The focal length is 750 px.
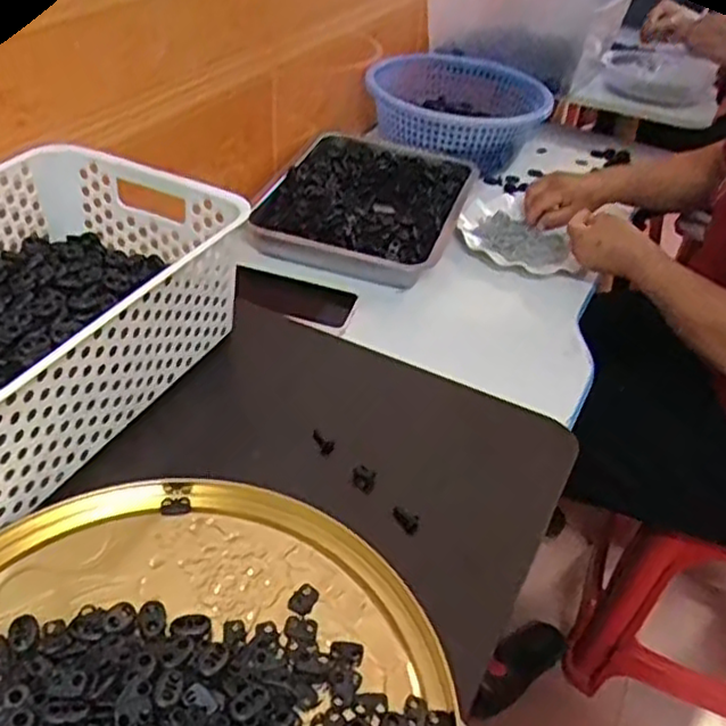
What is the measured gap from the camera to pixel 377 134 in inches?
46.34

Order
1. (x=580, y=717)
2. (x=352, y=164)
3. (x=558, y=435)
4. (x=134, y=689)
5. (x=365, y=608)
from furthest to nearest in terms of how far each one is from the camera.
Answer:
(x=580, y=717) > (x=352, y=164) > (x=558, y=435) > (x=365, y=608) > (x=134, y=689)

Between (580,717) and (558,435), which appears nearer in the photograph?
(558,435)

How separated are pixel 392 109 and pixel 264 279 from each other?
41.5 cm

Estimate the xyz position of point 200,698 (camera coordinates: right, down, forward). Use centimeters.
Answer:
(-8.0, 16.5, 36.8)

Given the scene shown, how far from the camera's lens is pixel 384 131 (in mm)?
1168

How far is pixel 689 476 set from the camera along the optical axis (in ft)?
2.91

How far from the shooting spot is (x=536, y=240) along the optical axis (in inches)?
38.97

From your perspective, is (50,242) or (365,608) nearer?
(365,608)

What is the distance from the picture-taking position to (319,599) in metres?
0.43

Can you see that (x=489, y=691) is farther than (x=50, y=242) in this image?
Yes

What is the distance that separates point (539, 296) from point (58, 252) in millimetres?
540

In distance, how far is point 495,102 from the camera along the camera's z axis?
4.002 ft

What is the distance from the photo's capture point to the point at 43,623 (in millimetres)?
403

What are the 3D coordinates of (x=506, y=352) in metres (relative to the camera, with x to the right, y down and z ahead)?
(0.173, -0.013, 0.895)

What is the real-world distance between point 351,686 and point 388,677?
0.81 inches

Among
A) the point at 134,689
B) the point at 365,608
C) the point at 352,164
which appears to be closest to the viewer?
the point at 134,689

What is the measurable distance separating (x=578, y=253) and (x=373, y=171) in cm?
33.5

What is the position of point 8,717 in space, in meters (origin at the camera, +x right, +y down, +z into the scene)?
(-0.164, 0.164, 0.346)

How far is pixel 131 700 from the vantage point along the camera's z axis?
0.36 m

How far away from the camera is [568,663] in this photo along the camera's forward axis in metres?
1.22

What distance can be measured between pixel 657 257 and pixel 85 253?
582 millimetres

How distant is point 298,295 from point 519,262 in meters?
0.28
